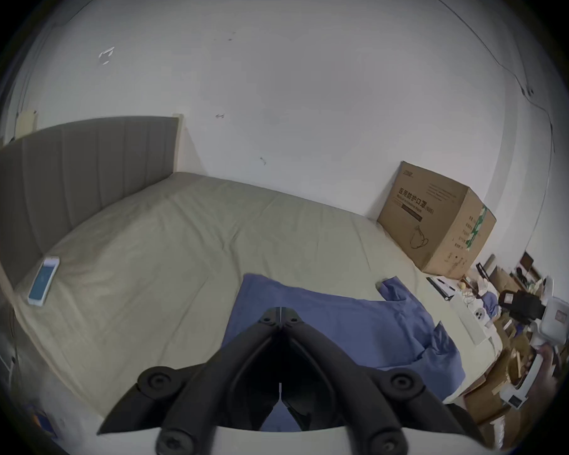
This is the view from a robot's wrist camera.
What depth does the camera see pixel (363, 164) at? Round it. 1.07 m
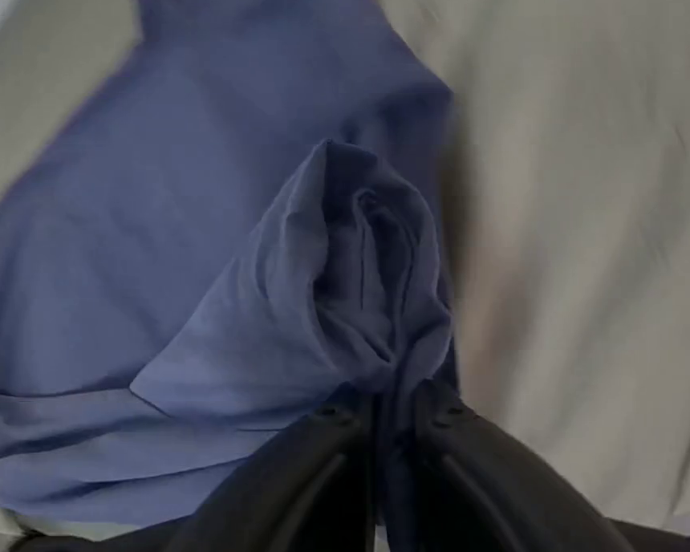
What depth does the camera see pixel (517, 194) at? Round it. 0.18 m
